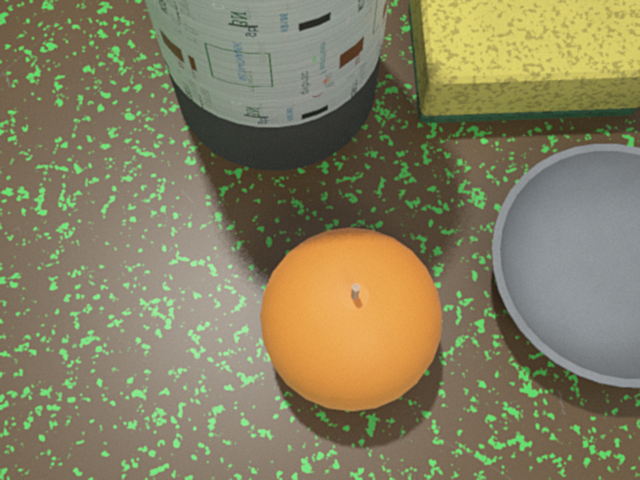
Q: Estimate the distance from the camera to the point at (7, 9). Give it in m. Just the number.
A: 0.373
Q: Estimate the distance from the camera to the point at (458, 284). Give it in m. Just the number.
A: 0.331
Q: Estimate the distance from the camera to the point at (112, 86). Give it in m. Just the number.
A: 0.360
Q: Estimate the distance from the camera to the point at (172, 403). Give it in m. Just the number.
A: 0.315
Q: Estimate the distance from the camera to the point at (289, 342). Give it in m. Just the number.
A: 0.272
Q: Estimate the distance from the camera to the point at (22, 32). Give it in m. Just the number.
A: 0.369
